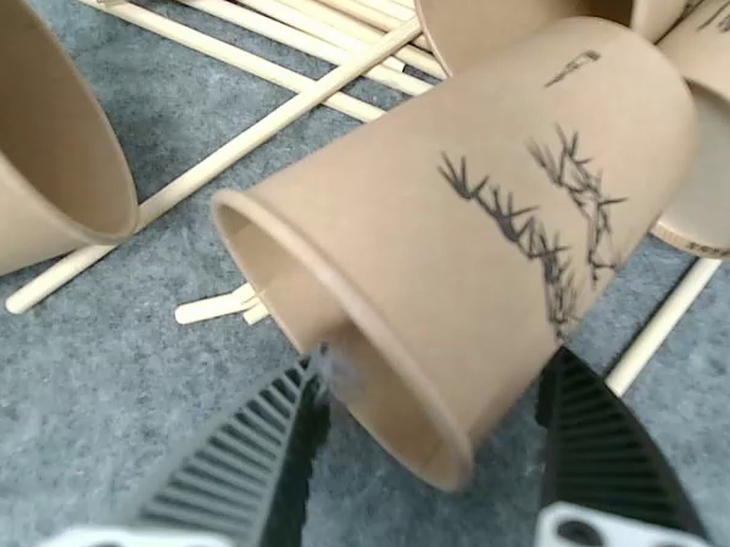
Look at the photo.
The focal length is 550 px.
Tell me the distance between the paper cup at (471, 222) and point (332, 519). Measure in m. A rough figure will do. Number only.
0.10
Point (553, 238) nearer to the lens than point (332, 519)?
Yes.
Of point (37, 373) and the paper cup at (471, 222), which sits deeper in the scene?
point (37, 373)
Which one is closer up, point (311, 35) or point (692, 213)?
point (692, 213)
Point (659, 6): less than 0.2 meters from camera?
Yes.
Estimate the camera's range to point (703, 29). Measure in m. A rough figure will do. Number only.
0.12
